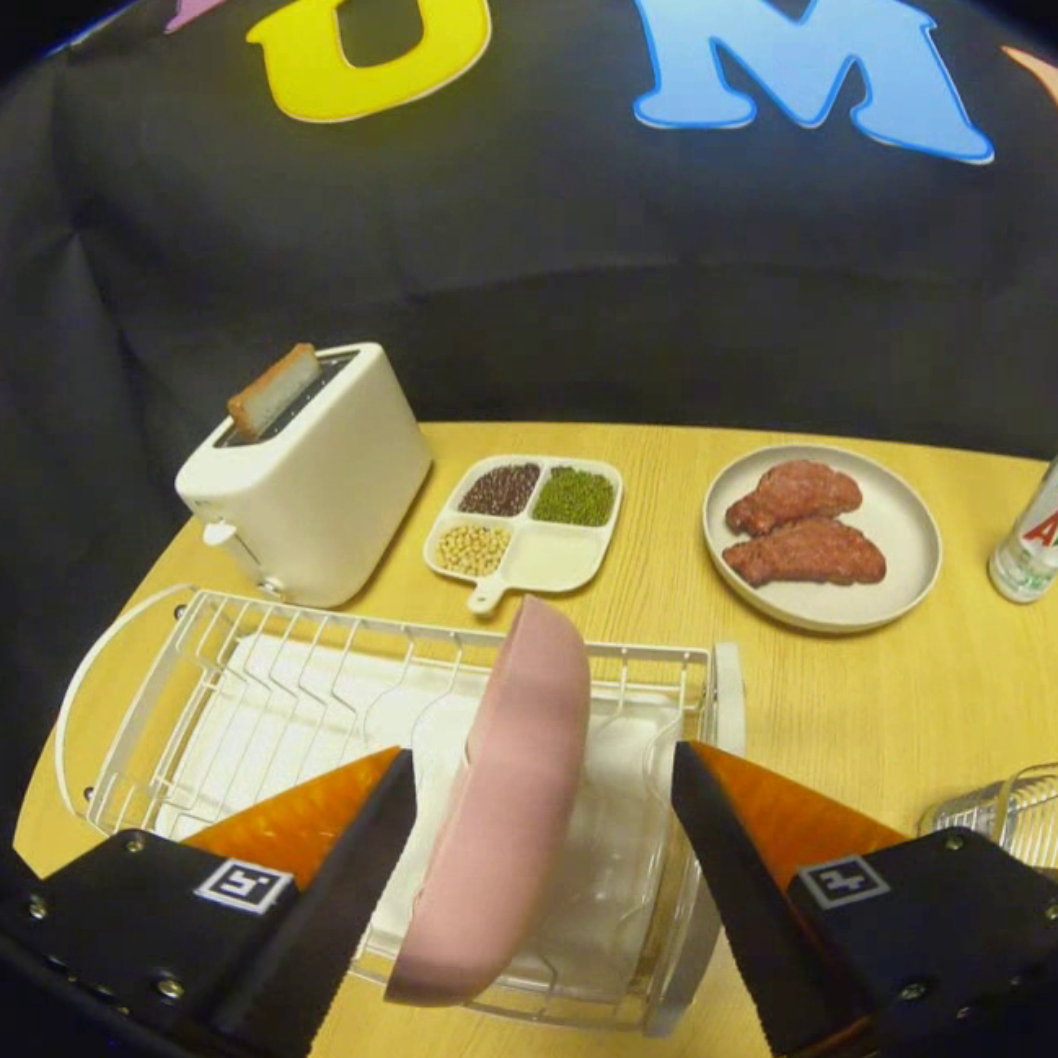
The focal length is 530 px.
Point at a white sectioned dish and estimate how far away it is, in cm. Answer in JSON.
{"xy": [525, 525], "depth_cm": 44.0}
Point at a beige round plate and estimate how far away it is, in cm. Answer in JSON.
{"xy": [902, 556], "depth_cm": 36.2}
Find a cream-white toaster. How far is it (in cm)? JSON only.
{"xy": [310, 484], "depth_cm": 35.8}
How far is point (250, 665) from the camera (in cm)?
37.5
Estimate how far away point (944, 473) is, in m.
0.431
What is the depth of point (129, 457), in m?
0.675
